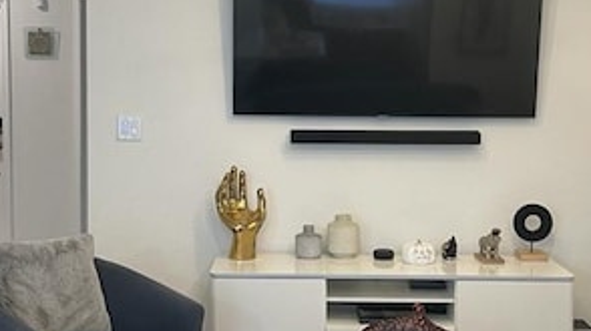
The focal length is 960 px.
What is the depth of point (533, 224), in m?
4.617
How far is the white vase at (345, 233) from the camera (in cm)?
453.9
